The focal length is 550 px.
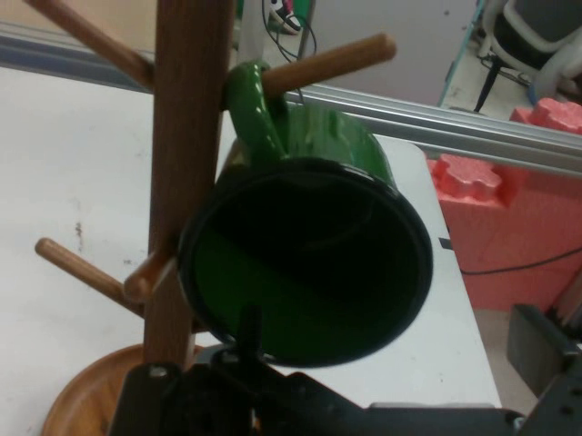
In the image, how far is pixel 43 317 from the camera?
43.0 centimetres

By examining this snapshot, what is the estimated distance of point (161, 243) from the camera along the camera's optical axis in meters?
0.23

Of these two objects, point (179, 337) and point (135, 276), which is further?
point (179, 337)

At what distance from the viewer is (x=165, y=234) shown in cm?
22.7

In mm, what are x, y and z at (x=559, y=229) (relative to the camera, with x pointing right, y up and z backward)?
(564, -25, -1167)

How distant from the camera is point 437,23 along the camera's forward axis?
1067 millimetres

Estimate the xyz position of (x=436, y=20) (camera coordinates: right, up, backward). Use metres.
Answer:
(0.277, 0.379, -1.063)

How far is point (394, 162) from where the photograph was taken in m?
0.71

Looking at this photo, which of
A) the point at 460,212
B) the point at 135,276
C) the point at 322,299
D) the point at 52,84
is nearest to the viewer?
the point at 135,276

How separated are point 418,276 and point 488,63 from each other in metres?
2.85

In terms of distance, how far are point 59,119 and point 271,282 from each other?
1.572ft

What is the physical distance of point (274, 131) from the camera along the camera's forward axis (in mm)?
188

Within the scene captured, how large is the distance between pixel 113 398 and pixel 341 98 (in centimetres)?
64.2

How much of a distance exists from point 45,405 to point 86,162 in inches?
11.26

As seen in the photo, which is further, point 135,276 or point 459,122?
point 459,122

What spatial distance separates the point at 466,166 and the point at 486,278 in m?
0.28

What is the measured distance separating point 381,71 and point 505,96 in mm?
1652

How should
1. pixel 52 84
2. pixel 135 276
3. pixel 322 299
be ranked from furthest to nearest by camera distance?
1. pixel 52 84
2. pixel 322 299
3. pixel 135 276

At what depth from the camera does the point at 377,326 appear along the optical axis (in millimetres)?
219

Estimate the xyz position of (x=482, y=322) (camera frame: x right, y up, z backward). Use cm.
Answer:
(44.8, -24.8, -129.8)

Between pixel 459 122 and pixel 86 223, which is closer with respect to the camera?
pixel 86 223

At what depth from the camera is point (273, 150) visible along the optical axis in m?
0.19

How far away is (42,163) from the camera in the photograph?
1.873 feet
